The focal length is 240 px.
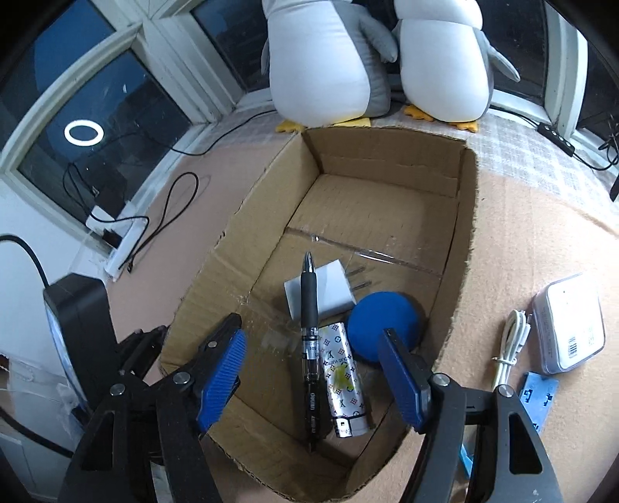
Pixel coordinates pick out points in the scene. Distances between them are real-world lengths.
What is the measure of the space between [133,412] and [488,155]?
357 mm

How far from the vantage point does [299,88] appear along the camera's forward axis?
249 millimetres

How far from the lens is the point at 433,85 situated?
18.9 cm

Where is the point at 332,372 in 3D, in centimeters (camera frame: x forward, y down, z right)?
(15.2, 7.0, 1.4)

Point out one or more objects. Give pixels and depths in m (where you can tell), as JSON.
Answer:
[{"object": "open cardboard box", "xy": [462, 248]}, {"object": "black pen", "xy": [310, 333], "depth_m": 0.157}, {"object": "white charger plug", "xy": [333, 298], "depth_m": 0.167}, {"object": "coiled white cable", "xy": [511, 348]}, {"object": "patterned silver lighter", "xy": [342, 375], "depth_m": 0.148}, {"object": "white case", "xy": [569, 325]}]

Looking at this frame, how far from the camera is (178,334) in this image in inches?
6.66

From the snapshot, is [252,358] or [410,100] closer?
[252,358]

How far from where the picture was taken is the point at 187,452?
4.2cm

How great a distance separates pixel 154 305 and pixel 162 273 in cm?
4.9

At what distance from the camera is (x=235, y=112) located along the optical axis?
1.557 feet

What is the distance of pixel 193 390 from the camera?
0.215ft

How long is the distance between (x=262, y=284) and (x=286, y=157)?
0.12m

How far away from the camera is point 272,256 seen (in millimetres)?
233

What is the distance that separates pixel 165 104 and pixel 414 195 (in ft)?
1.94

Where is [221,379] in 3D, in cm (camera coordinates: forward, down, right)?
(7.9, 4.1, -3.3)

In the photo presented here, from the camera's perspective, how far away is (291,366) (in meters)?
0.18

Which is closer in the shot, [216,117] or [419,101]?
[419,101]

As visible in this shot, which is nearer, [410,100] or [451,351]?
[451,351]
